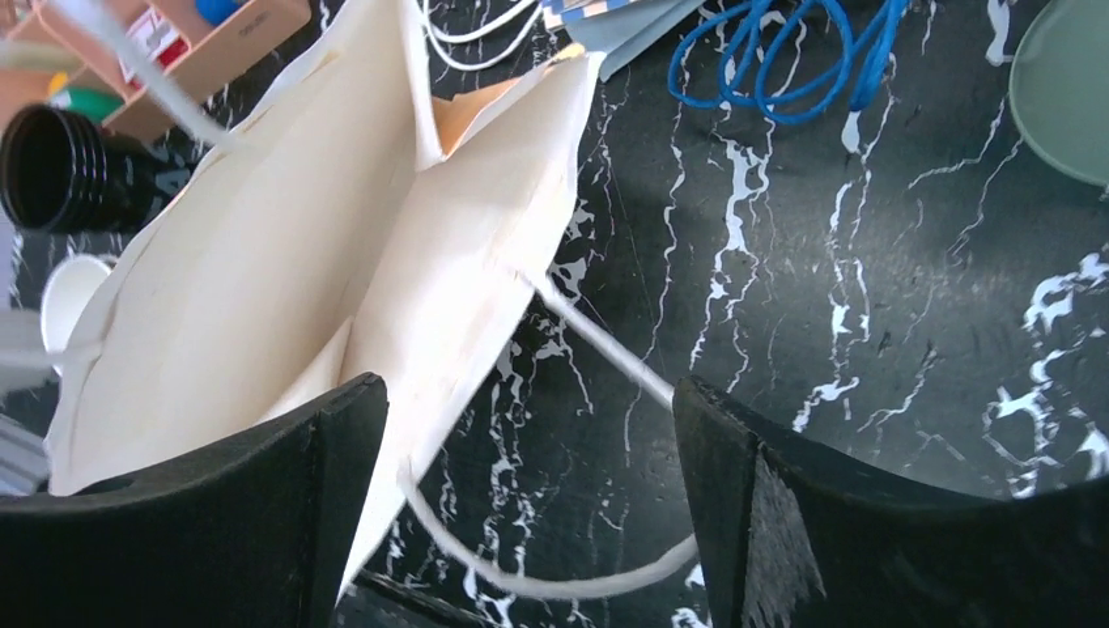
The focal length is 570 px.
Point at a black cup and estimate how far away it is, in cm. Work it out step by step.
Pixel: (79, 170)
Opposite edges: (69, 233), (97, 127)
Apparent span = sqrt((97 - 69)^2 + (233 - 127)^2) = 110 px
Real span ≈ 7.5 cm
Distance = focal length * real span / apparent span = 570 * 7.5 / 110 = 38.9 cm
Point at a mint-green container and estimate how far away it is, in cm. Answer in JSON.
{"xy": [1061, 62], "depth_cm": 26.5}
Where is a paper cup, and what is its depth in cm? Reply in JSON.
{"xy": [79, 275], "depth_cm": 37.1}
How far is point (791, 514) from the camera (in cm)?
7.9
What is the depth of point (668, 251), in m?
0.335
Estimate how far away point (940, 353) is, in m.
0.285
